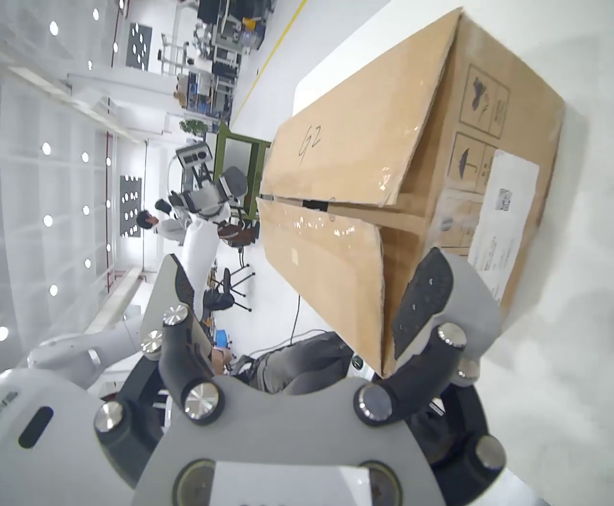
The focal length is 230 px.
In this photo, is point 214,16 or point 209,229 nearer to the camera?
point 209,229

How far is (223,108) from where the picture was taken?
4.82m

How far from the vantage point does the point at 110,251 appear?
5.77m

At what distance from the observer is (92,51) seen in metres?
4.28

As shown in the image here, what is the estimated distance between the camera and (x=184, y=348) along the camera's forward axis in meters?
0.07

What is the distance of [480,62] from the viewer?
120mm

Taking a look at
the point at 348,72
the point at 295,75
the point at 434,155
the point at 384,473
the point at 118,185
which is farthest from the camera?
the point at 118,185

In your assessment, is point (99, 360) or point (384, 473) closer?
point (384, 473)

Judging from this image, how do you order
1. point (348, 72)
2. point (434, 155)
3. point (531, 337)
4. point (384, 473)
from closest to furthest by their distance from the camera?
1. point (384, 473)
2. point (434, 155)
3. point (531, 337)
4. point (348, 72)

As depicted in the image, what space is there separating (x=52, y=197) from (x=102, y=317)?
2775 mm

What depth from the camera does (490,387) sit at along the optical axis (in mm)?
232

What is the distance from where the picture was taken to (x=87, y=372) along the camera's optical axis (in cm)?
50.9

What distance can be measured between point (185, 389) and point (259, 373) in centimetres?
115.7

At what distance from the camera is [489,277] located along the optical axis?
0.18m

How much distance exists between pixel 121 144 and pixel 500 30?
7.66m

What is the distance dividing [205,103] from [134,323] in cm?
544.9

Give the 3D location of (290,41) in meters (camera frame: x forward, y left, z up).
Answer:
(2.528, 0.061, 2.378)

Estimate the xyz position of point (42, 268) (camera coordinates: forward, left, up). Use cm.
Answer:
(395.9, 465.0, -39.7)

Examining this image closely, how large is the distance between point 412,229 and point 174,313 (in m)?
0.14

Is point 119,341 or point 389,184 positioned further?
point 119,341

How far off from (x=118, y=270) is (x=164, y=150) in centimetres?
335.5

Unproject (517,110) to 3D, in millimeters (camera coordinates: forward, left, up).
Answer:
(142, -154, 95)

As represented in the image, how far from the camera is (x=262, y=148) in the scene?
1.79 metres
